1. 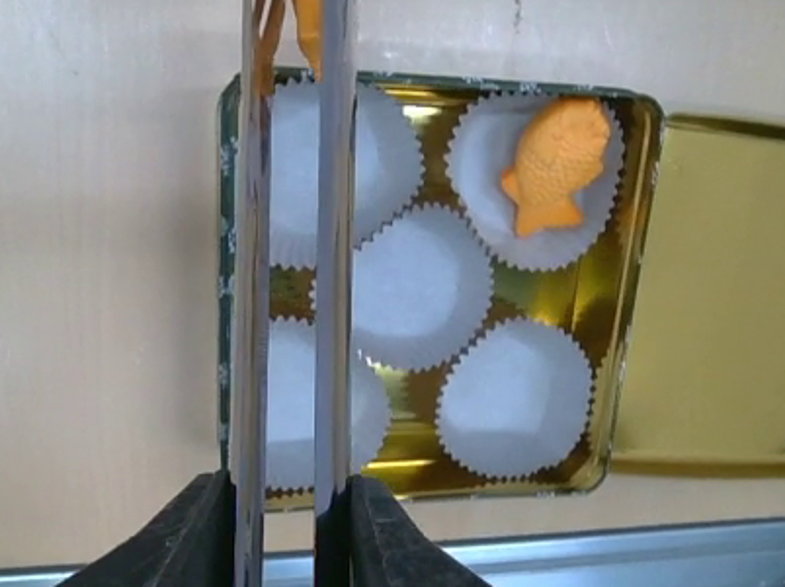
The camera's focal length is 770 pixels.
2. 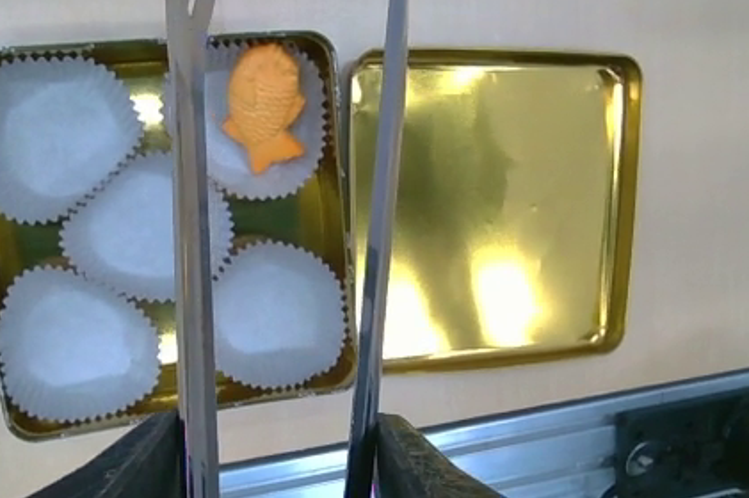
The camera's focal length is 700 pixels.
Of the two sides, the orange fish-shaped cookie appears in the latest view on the left.
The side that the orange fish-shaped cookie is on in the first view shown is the right.
